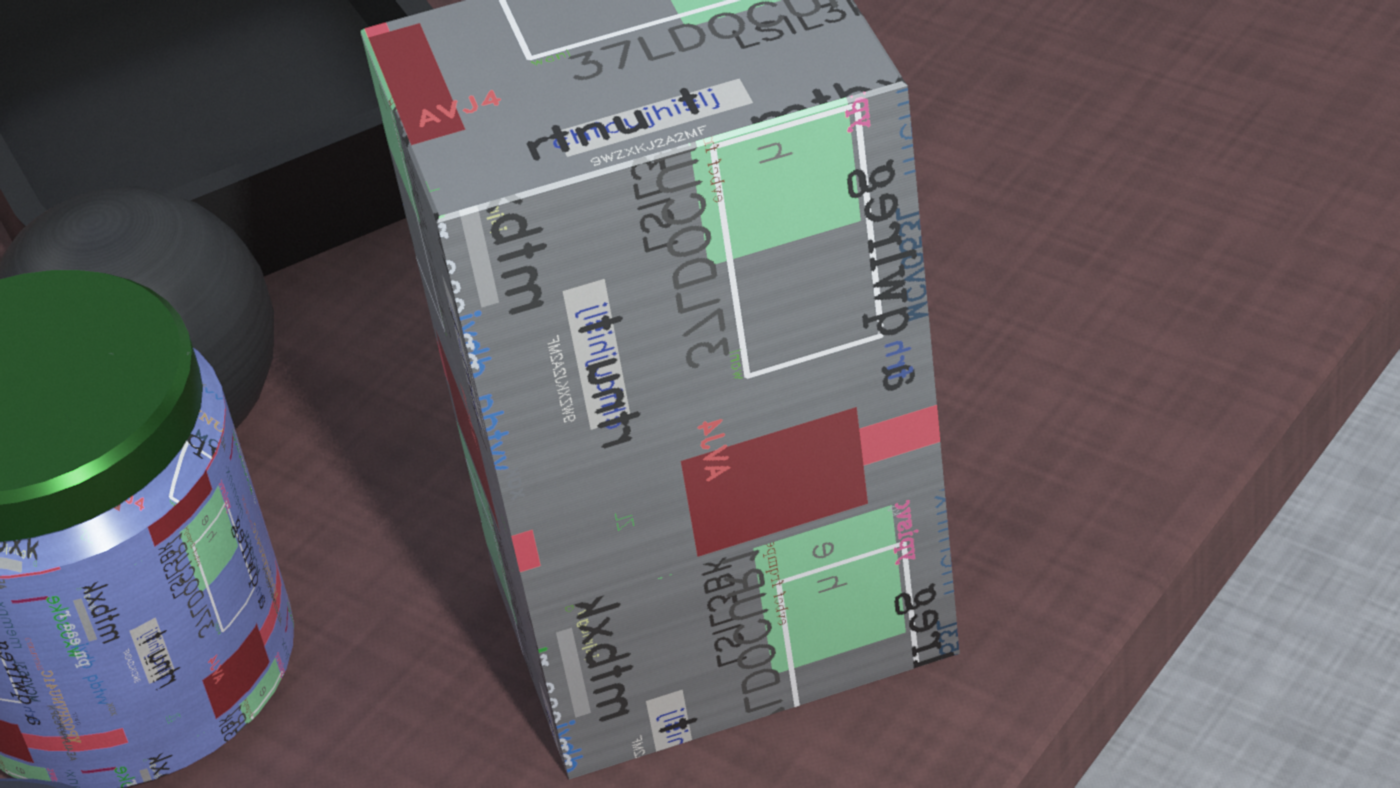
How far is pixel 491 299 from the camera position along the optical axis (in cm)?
58.0

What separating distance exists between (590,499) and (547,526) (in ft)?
0.04

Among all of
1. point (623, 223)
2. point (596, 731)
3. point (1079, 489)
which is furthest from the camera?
point (1079, 489)

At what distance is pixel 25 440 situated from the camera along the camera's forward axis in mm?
638

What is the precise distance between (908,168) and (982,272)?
20.2cm

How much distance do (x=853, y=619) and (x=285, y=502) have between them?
167 millimetres

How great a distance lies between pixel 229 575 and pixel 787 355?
0.482 feet

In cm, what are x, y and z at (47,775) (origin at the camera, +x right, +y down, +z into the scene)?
(-15.2, 8.9, 68.5)

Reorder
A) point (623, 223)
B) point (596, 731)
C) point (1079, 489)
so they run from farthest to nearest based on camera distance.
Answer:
point (1079, 489) > point (596, 731) > point (623, 223)

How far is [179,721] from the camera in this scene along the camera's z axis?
67.9cm

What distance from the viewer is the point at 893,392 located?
0.63 meters

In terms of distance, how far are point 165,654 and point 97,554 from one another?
0.123 feet

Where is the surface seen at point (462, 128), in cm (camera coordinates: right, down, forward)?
(-4.7, -5.3, 58.4)

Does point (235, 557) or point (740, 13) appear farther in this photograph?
point (235, 557)

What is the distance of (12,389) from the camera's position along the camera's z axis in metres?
0.65

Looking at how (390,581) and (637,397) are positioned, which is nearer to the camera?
(637,397)

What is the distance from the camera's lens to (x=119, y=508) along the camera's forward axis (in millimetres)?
641

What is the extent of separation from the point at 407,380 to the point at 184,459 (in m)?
0.14

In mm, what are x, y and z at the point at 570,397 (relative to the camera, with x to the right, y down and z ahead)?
(-27, 1, 603)

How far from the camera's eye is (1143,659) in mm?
705

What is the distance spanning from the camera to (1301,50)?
84.4cm

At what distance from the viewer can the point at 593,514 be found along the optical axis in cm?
62.6

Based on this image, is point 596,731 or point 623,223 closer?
point 623,223
